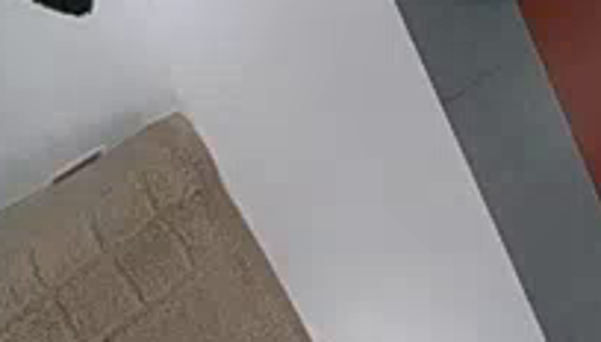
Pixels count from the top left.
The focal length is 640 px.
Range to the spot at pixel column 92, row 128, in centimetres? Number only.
29.9
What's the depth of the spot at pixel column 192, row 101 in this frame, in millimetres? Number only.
332
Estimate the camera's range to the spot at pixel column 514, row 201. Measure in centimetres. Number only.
180.1
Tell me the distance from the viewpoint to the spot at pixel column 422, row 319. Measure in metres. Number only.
0.401
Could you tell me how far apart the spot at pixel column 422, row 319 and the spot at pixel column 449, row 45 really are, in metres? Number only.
1.476
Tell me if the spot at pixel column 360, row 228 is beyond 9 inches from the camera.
yes
